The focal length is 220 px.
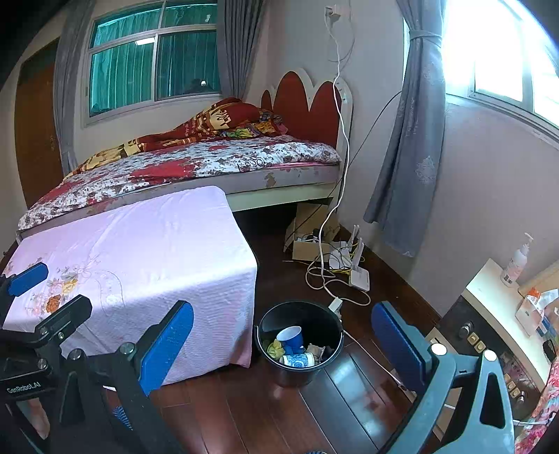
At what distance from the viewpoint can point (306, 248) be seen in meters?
1.124

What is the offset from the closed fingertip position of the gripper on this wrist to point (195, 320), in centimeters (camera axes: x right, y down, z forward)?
(-21.1, 15.8, 33.7)

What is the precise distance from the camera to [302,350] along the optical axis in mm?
613

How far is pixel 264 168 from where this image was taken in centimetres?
98.3

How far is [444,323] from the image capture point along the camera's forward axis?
16.57 inches

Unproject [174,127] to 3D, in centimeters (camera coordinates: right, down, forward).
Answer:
(-111.6, -117.9, 180.6)

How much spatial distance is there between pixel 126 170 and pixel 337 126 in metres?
1.188

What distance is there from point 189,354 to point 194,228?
371 millimetres

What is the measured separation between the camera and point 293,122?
149.2cm

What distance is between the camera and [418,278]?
2.832 feet

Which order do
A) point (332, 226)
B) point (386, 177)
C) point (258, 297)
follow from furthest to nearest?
1. point (332, 226)
2. point (258, 297)
3. point (386, 177)

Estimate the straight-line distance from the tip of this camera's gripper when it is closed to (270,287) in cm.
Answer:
89.3

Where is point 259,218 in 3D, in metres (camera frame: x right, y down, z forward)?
(-0.156, -0.157, 1.522)

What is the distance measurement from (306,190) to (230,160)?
0.452 metres

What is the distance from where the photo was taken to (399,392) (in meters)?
0.556

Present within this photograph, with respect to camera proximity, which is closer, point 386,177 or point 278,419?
point 278,419

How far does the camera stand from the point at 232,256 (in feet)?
1.595

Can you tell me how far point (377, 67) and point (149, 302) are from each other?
1309 millimetres

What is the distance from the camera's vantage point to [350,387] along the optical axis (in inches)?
23.57

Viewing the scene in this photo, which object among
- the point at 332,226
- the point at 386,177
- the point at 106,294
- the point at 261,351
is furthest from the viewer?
the point at 332,226

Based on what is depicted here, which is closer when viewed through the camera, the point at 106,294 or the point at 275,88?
the point at 106,294

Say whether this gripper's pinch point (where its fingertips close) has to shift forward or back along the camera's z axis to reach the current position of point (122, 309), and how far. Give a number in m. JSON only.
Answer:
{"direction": "forward", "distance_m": 0.234}

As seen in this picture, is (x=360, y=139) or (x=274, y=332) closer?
(x=274, y=332)

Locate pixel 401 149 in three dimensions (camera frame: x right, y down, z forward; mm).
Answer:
(444, -337, 655)

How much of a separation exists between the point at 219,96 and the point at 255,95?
39.2cm

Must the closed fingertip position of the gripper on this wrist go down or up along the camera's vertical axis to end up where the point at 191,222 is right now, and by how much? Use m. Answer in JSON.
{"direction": "up", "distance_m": 0.092}

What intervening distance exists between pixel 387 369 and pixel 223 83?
8.544ft
